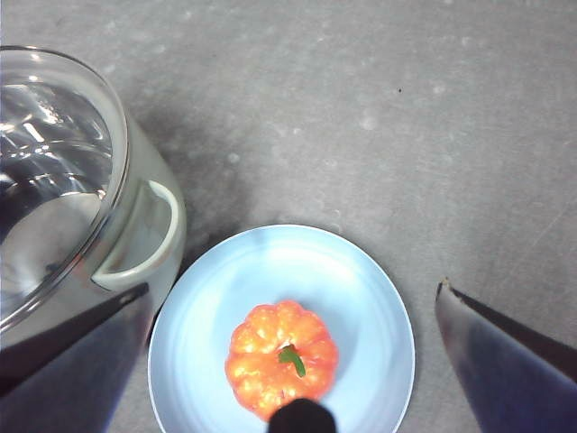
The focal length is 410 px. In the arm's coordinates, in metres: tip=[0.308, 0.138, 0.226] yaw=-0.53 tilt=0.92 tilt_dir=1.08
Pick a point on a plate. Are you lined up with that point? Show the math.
Plate: at (361, 289)
Spot straight below the gripper: (304, 375)
Offset right in the image ≈ 0.047 m
Offset up in the image ≈ 0.078 m
Image right, in the arm's axes = (cos(yaw), sin(yaw)) = (cos(-0.53), sin(-0.53)) = (0.863, -0.506)
Image up, in the arm's axes = (-sin(yaw), cos(yaw)) = (0.506, 0.863)
Move = offset right * image right + offset up * image up = 0.047 * (0.863, -0.506) + 0.078 * (0.506, 0.863) = (0.080, 0.044) m
New position = tip + move = (0.308, 0.138) + (0.080, 0.044) = (0.388, 0.182) m
Distance to move = sqrt(0.080^2 + 0.044^2) = 0.091 m
Lined up (within 0.02 m)? 0.091 >= 0.02, so no
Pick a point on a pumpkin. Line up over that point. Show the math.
Pumpkin: at (280, 353)
Spot straight below the gripper: (304, 375)
Offset right in the image ≈ -0.016 m
Offset up in the image ≈ 0.015 m
Image right, in the arm's axes = (cos(yaw), sin(yaw)) = (cos(-0.53), sin(-0.53)) = (0.863, -0.506)
Image up, in the arm's axes = (-sin(yaw), cos(yaw)) = (0.506, 0.863)
Move = offset right * image right + offset up * image up = -0.016 * (0.863, -0.506) + 0.015 * (0.506, 0.863) = (-0.006, 0.021) m
New position = tip + move = (0.308, 0.138) + (-0.006, 0.021) = (0.302, 0.159) m
Distance to move = sqrt((-0.006)^2 + 0.021^2) = 0.022 m
Lined up before the move (within 0.02 m)? 0.022 >= 0.02, so no
